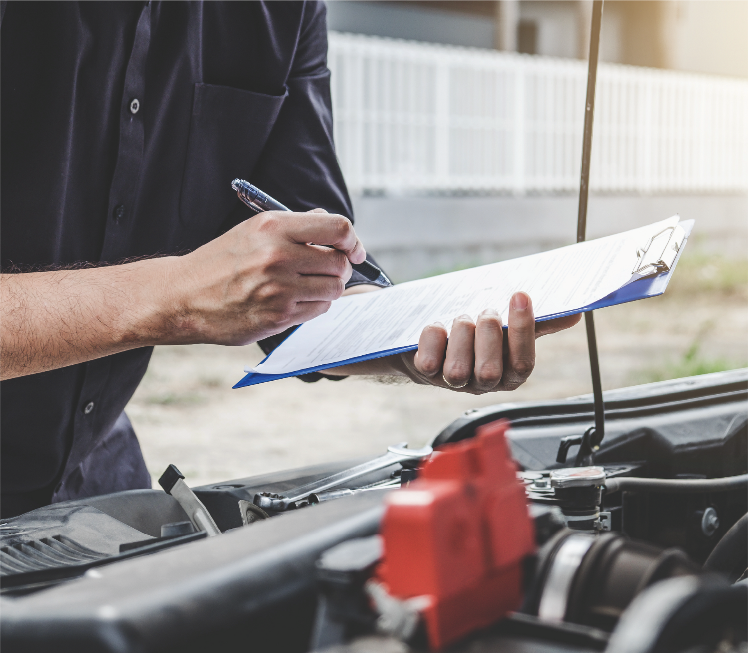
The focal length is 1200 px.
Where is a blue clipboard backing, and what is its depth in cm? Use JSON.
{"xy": [614, 298], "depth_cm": 76.2}
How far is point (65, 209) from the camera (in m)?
0.955
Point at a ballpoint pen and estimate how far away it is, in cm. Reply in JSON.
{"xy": [273, 204], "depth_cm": 88.7}
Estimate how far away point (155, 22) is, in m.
0.998
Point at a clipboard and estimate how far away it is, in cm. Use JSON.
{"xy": [637, 287], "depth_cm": 75.9}
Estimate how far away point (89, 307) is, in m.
0.791
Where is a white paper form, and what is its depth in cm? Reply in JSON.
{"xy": [458, 299], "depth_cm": 91.1}
